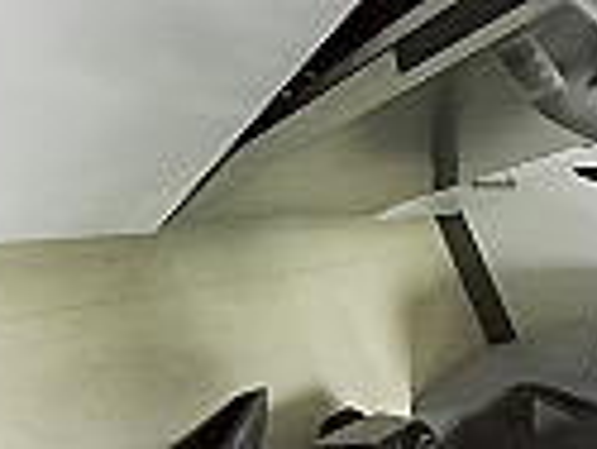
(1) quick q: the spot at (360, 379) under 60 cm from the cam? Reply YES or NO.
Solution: NO
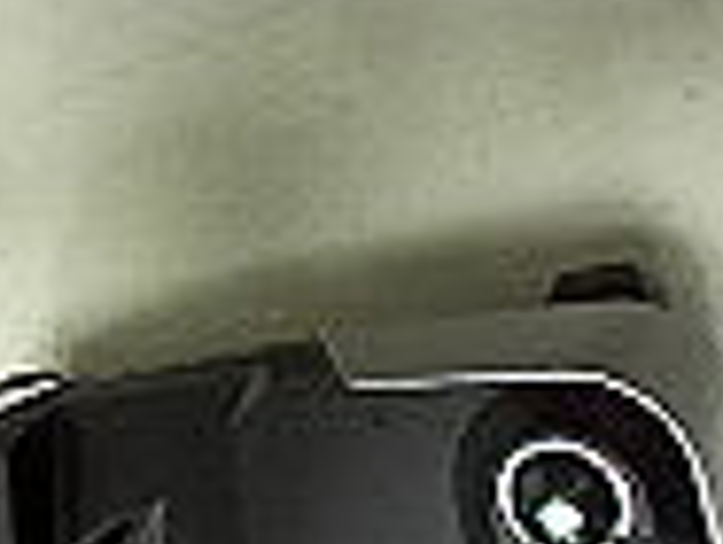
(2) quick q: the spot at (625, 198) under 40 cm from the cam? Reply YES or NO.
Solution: NO
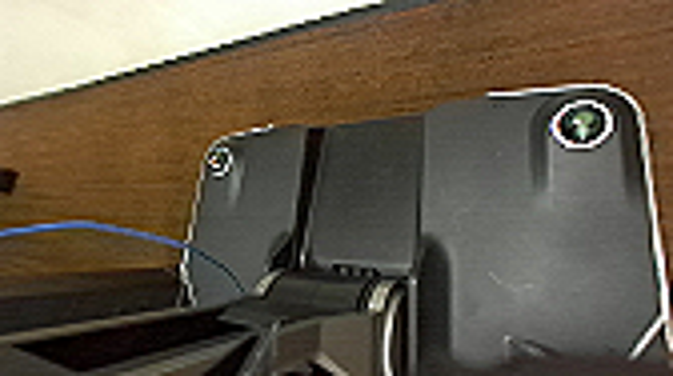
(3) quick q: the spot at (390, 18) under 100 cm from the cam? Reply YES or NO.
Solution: YES
